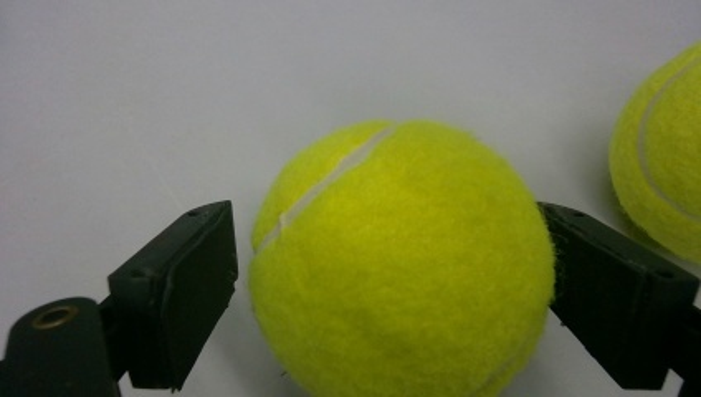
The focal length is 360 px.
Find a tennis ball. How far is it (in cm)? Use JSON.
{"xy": [400, 277], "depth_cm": 5.3}
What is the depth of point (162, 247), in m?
0.07
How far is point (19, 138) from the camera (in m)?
0.14
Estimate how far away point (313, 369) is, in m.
0.06
